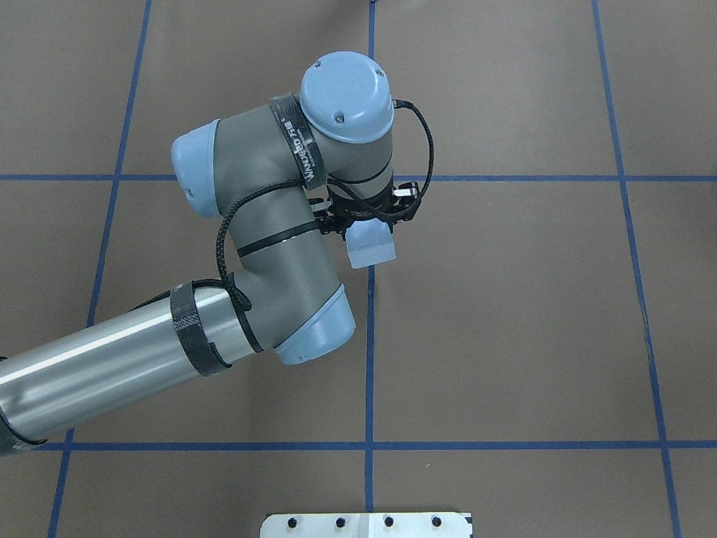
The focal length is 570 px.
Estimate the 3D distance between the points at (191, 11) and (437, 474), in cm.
87.1
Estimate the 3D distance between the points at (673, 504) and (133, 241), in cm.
83.8
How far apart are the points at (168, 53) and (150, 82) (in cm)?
6.5
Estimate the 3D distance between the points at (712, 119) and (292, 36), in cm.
72.6
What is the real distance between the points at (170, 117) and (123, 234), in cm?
21.2
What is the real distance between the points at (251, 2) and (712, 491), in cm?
105.2
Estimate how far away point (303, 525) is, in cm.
71.0
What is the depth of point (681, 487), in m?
0.742
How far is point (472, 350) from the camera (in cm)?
80.5
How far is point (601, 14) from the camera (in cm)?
102.6
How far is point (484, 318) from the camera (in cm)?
82.1
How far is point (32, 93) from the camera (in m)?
0.945
